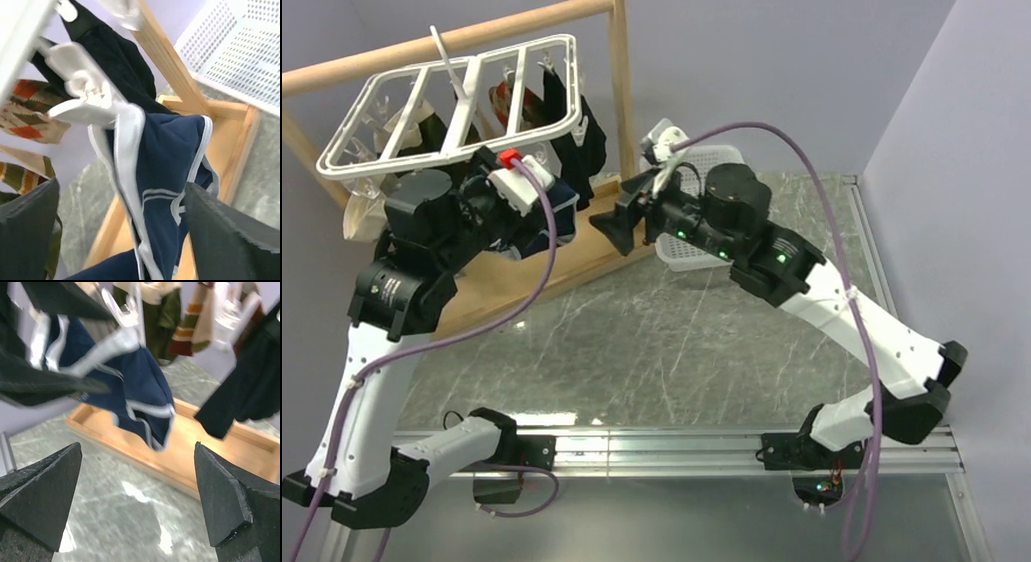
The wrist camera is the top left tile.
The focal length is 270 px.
Work out how far the white clip located at (84,90) is from the camera's viewpoint.
The distance between the lens and the white clip located at (84,90) is 4.8 inches.

How far do the fingertips need to slide left or right to match up with the small navy-blue white-trimmed fabric underwear located at (167,167)?
The lateral move that lines the hand up with the small navy-blue white-trimmed fabric underwear located at (167,167) is 1.1 inches right.

Should you shift left or right to be lined up with the white clip located at (84,90)?
The lateral correction needed for the white clip located at (84,90) is to the left.

How far in the gripper's pointing direction does the small navy-blue white-trimmed fabric underwear located at (167,167) lie beyond the fingertips?
Only counting the approach direction, the small navy-blue white-trimmed fabric underwear located at (167,167) is forward of the fingertip plane by 0.7 inches.

